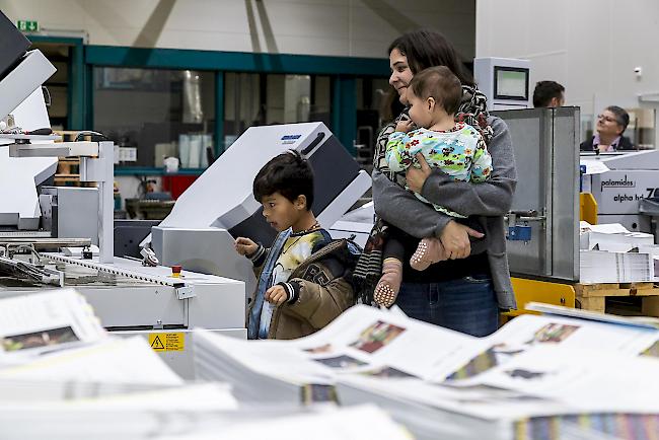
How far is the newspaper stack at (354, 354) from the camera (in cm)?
152.3
